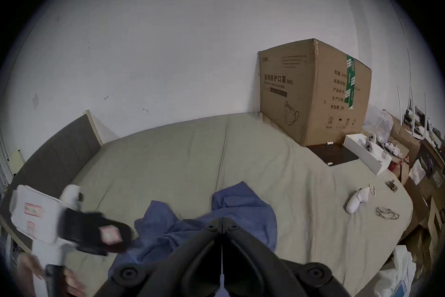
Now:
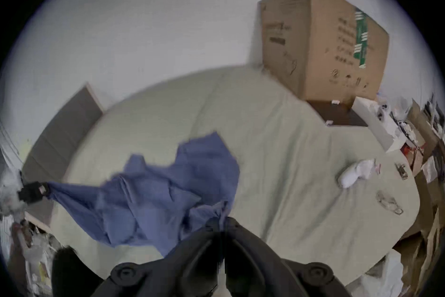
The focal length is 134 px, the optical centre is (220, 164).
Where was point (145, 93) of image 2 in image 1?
[148, 134]
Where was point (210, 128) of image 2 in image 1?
[235, 178]
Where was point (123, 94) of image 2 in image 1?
[124, 131]
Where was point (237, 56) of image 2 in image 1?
[238, 105]
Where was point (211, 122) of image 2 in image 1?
[234, 173]
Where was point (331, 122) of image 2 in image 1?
[331, 163]
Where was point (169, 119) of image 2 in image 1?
[187, 167]
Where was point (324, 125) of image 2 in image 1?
[326, 166]
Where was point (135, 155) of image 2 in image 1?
[158, 202]
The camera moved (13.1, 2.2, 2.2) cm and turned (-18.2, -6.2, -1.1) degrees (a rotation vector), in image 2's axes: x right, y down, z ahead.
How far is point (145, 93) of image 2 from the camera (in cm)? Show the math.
In image 1: (148, 134)
Lens distortion: too large to triangulate
Depth by eye ≈ 83.7 cm
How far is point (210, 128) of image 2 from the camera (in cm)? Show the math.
In image 1: (235, 178)
Lens distortion: small
Without the rotation = (235, 178) rotated by (18.2, 6.2, 1.1) degrees = (251, 135)
Parallax in x = 251 − 210 = 41 px
Pixels from centre = 251 − 220 = 31 px
Depth = (focal length × move right − pixels from centre × move ahead) ÷ parallax = (134 × 13.1 − 31 × 2.2) ÷ 41 = (1755.4 − 68.2) ÷ 41 = 1687.2 ÷ 41 = 41.2 cm
